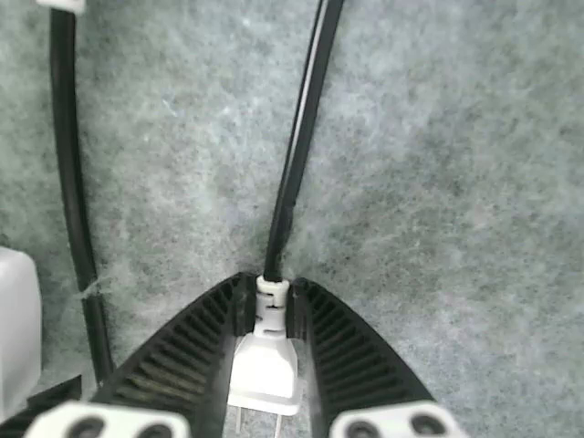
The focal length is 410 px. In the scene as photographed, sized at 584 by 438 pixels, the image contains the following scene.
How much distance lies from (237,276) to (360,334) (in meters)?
0.039

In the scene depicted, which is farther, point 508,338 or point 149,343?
point 508,338

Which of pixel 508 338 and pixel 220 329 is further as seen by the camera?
pixel 508 338

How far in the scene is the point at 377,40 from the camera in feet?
0.340

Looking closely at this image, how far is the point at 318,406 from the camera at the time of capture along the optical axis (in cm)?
8.2

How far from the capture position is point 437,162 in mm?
113

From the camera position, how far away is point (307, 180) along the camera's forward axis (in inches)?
4.51

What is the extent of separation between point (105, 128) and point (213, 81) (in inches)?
1.25

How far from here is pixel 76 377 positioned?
13.6 centimetres

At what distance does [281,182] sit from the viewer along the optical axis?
11.3 cm

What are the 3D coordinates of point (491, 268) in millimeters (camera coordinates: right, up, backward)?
(60, -16, -122)

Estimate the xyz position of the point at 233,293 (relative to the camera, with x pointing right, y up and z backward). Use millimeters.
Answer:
(-15, -21, -112)

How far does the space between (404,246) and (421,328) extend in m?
0.028

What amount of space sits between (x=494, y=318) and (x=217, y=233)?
88 millimetres

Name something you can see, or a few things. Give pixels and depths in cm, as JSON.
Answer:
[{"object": "white two-prong plug", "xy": [265, 365], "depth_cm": 12.3}]

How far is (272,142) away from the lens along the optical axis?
0.112m

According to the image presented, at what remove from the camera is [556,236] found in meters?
0.119

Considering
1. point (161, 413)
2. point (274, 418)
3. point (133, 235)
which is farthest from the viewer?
point (274, 418)
